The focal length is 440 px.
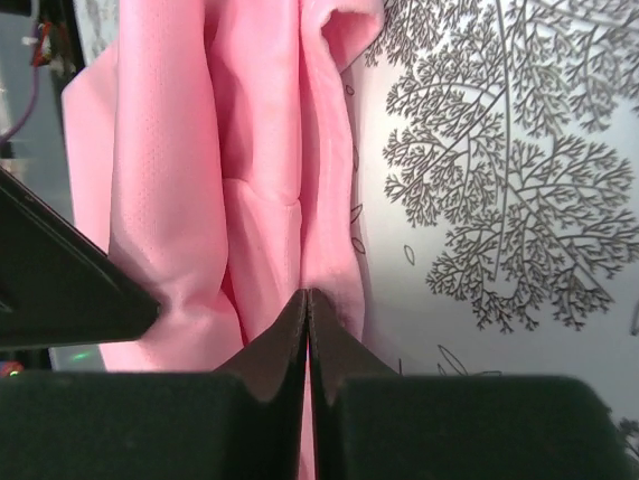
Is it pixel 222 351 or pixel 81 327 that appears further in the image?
pixel 222 351

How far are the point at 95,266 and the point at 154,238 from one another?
0.02m

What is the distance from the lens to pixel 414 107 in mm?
112

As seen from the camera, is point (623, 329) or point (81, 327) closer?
point (623, 329)

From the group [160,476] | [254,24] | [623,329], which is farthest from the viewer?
[254,24]

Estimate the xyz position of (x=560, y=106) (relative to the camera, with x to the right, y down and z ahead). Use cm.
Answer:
(4.7, -2.6, 8.6)

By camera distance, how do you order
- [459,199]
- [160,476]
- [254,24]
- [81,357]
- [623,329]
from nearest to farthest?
[160,476]
[623,329]
[459,199]
[254,24]
[81,357]

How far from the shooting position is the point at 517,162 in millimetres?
94

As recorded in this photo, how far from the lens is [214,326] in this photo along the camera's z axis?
0.451 feet

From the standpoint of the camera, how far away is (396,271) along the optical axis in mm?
124

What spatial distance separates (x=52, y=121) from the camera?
448 millimetres

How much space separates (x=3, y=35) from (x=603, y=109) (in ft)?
2.65

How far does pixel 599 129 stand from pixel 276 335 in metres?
0.08

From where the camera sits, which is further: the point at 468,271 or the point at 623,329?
the point at 468,271

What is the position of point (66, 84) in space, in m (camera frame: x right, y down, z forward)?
(-0.214, -0.132, 0.365)

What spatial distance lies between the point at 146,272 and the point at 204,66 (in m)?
0.07

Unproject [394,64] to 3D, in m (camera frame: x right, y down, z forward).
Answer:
(0.019, -0.046, 0.114)

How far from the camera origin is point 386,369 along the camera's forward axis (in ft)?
0.27

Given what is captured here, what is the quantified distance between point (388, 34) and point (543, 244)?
0.07 meters

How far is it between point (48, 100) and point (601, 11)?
50.6 centimetres

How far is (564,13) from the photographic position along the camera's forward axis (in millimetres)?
83

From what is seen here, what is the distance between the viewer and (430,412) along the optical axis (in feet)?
0.11

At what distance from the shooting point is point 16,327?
0.11 m
